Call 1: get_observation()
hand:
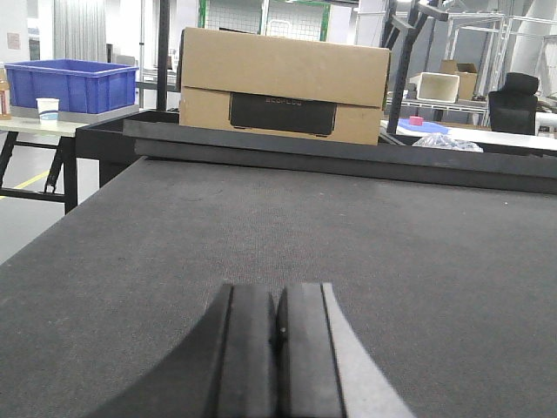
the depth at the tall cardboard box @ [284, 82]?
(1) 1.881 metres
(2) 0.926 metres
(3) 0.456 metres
2
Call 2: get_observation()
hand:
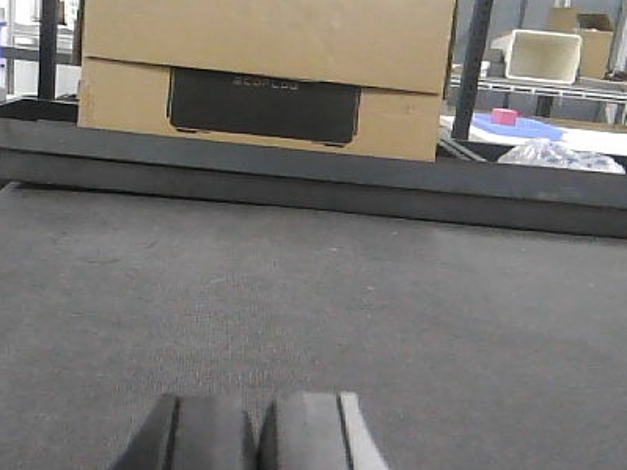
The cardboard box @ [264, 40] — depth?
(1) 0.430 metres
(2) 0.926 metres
2
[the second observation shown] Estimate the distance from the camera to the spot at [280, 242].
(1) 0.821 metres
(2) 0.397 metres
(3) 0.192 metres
1
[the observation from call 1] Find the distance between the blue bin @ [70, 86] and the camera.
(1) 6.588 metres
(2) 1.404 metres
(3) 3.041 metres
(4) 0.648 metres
2
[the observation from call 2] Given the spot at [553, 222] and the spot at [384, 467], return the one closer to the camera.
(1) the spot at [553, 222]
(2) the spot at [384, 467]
2
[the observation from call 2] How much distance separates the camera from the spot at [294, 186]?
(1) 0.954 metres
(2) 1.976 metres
1
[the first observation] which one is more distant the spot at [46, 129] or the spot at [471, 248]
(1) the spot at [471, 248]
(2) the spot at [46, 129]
2
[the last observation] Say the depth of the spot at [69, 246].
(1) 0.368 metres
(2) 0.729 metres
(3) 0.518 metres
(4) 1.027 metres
2
